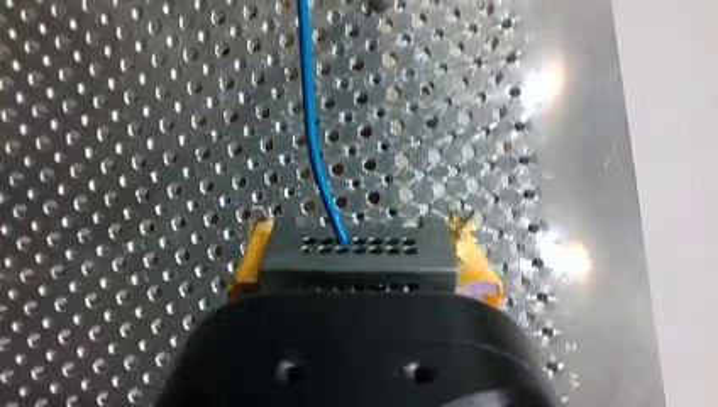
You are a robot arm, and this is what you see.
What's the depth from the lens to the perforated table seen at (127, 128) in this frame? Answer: 12.6 inches
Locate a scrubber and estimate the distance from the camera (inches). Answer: I don't see a scrubber.
